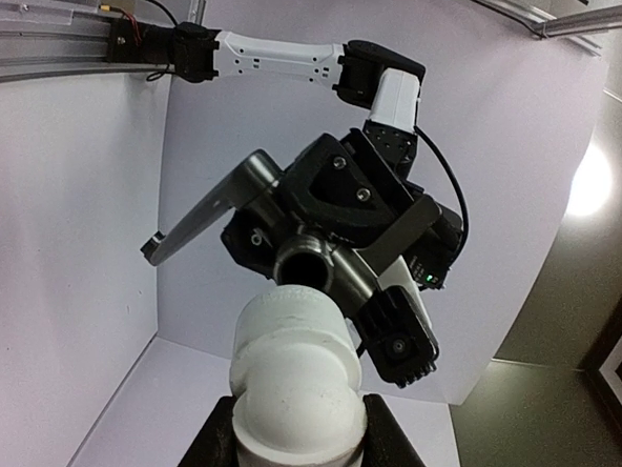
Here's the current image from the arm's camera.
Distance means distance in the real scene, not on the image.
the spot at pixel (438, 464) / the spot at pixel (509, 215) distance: 66.5 cm
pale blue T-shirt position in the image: not found
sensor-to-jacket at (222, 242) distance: not found
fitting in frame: yes
